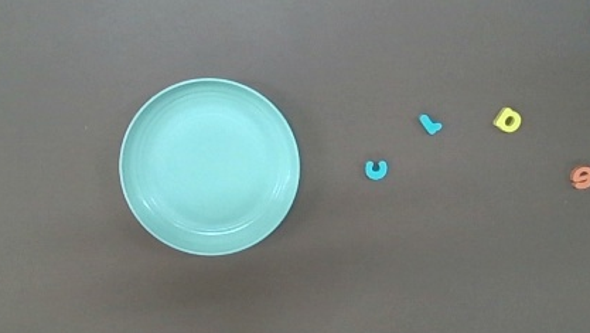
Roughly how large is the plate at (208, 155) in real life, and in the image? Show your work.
Real span ≈ 19.8 cm
Edges: (119, 166), (299, 166)
Span in the image = 299 − 119 = 180 px
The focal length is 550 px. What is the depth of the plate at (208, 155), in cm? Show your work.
Distance from the camera = focal length × real span / span in the image = 550 × 19.8 / 180 = 60.5 cm
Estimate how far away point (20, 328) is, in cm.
66.0
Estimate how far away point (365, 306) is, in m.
0.656
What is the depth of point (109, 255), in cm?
64.5
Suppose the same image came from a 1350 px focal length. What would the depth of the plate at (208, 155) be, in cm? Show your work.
Distance from the camera = focal length × real span / span in the image = 1350 × 19.8 / 180 = 148.5 cm
